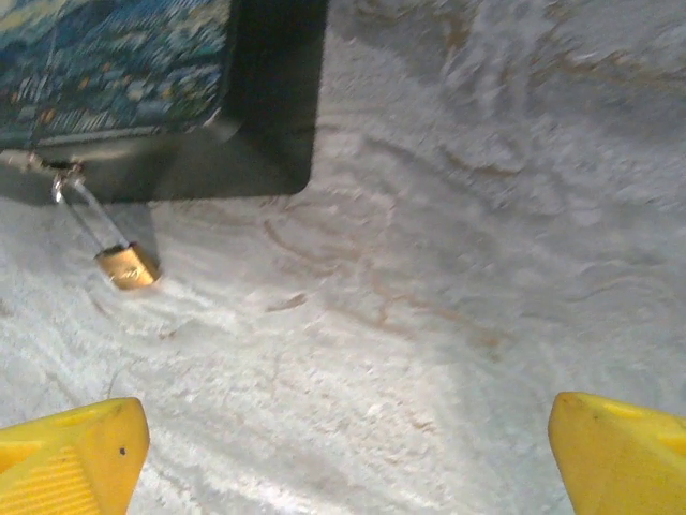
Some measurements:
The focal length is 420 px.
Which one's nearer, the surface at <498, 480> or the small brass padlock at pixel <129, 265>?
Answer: The surface at <498, 480>
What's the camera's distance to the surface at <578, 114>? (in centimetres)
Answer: 19.2cm
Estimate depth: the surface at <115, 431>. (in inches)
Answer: 3.2in
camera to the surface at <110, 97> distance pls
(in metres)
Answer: 0.176m
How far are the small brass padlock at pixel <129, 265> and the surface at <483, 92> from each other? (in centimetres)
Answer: 21.7cm
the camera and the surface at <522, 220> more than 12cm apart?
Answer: Yes
